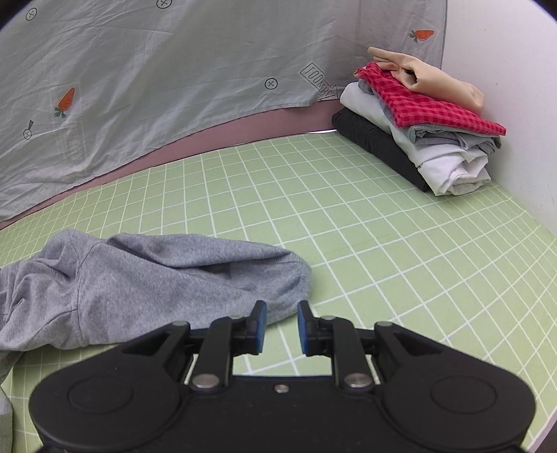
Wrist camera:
The photo places the mat seen at (383, 244) at a depth of 31.2 cm.
In the real scene, the grey garment seen at (156, 278) and the mat seen at (383, 244) are separated by 26.0 cm, point to point.
The camera is separated from the grey garment seen at (156, 278) by 21.6 cm.
The carrot-print sheet seen at (173, 87) is at a depth of 42.2 cm.
The spot at (290, 200) is at a depth of 38.0 cm.
